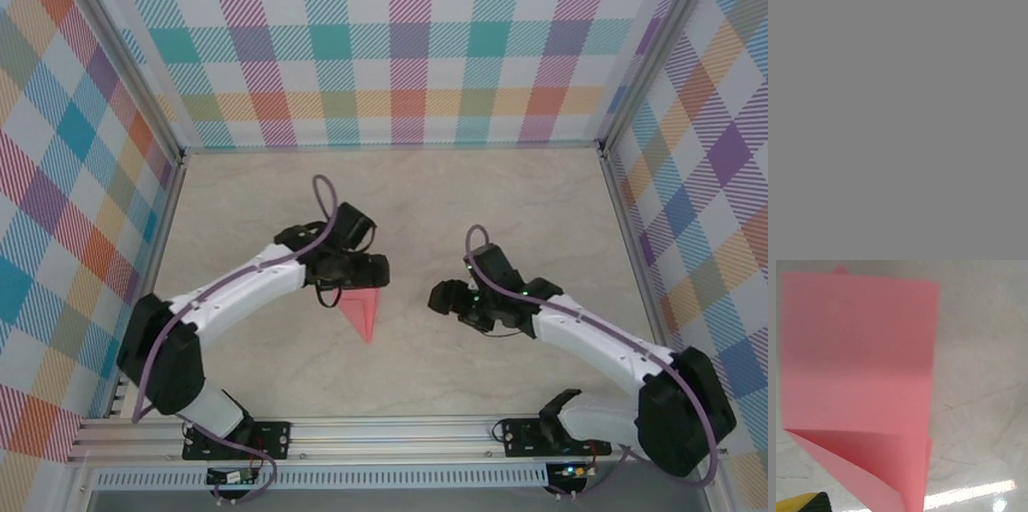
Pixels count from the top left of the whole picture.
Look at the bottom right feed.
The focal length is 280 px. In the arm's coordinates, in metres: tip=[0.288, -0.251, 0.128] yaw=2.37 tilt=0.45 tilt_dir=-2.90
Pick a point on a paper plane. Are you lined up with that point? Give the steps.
Paper plane: pixel (863, 373)
Going straight down, the gripper lands at: (898, 437)
Gap right in the image ≈ -0.024 m
Gap up in the image ≈ 0.048 m
Image right, in the arm's axes = (cos(yaw), sin(yaw)) = (cos(2.37), sin(2.37)) = (-0.717, 0.697)
Image up, in the arm's axes = (-sin(yaw), cos(yaw)) = (-0.697, -0.717)
Move = gap right × image right + gap up × image up = -0.024 × (-0.717, 0.697) + 0.048 × (-0.697, -0.717) = (-0.016, -0.051) m
Target = tip + move = (0.288, -0.251) + (-0.016, -0.051) = (0.272, -0.302) m
Length of the move = √((-0.016)² + (-0.051)²) = 0.053 m
Lined up (within 0.02 m)? 0.053 ≥ 0.02, so no
